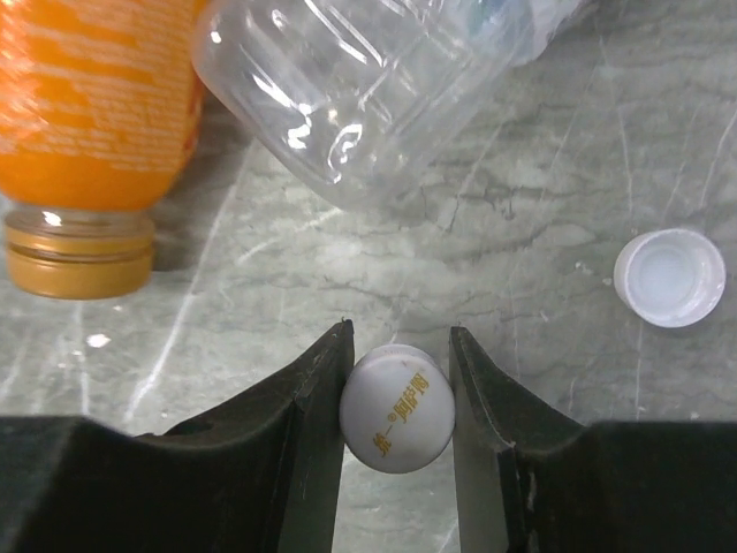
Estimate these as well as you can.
In the camera's view, would moving the gripper a little to the right bring it sideways nearer to the short stubby orange bottle at (74,86)?
=> No.
Which way should the camera pan to push the short stubby orange bottle at (74,86) out of the frame as quickly as possible: left or right?
=> Right.
